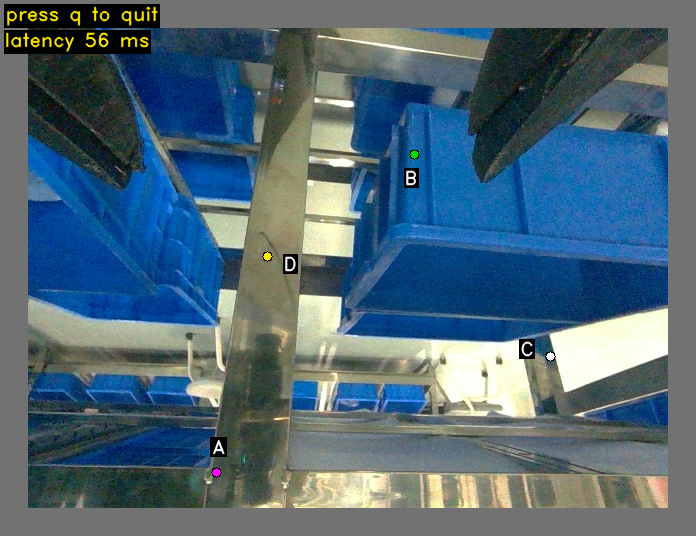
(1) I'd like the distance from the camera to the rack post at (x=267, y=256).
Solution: about 26.2 cm
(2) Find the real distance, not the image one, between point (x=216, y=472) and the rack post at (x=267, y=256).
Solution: about 12.6 cm
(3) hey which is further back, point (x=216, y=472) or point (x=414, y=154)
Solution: point (x=414, y=154)
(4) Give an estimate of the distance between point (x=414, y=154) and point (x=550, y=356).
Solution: about 89.4 cm
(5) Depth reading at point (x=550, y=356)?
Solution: about 108.1 cm
